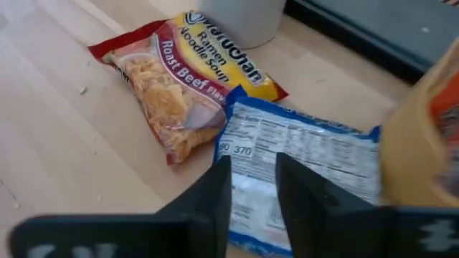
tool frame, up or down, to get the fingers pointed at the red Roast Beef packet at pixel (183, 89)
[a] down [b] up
[b]
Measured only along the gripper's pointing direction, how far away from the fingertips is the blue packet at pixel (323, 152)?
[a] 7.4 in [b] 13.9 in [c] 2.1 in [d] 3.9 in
[c]
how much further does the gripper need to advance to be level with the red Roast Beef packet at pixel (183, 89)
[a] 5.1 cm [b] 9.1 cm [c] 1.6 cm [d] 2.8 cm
[b]
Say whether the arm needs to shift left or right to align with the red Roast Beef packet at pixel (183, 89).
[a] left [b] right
[a]
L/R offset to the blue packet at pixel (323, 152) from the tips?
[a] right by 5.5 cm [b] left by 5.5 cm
[a]
